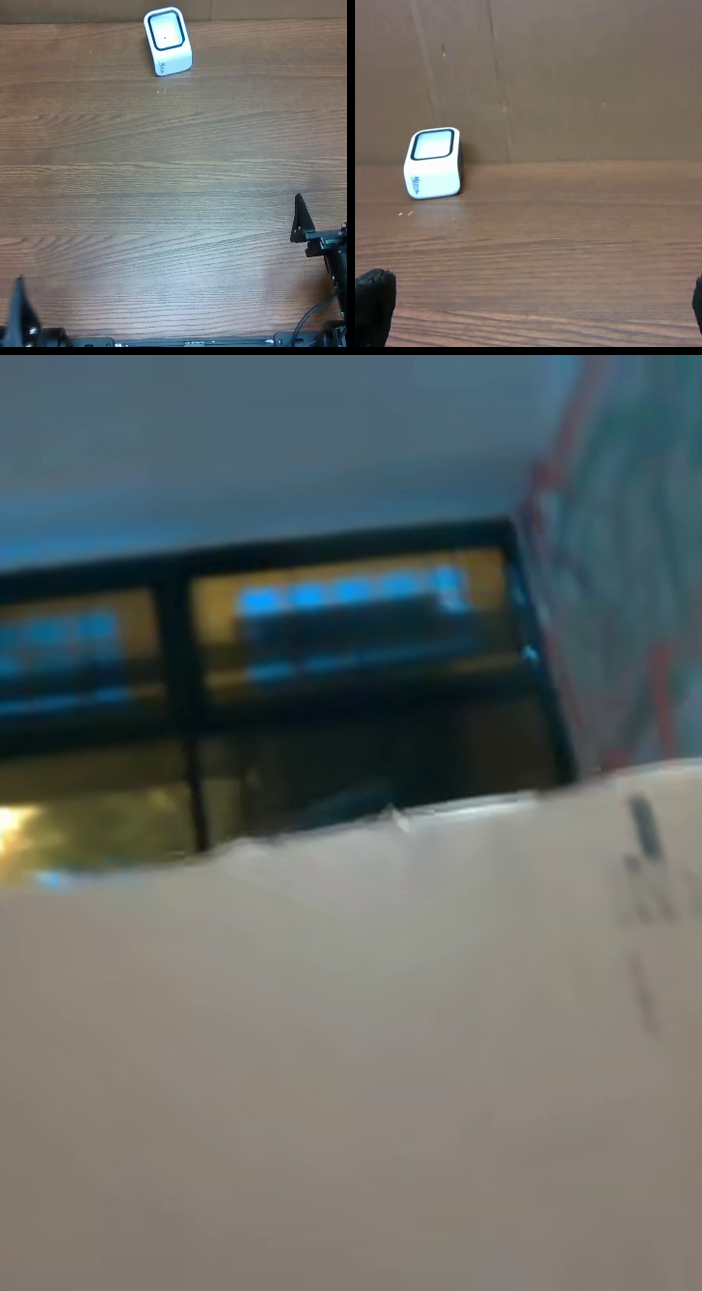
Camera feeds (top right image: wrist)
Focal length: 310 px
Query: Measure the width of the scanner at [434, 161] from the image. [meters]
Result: 0.094 m
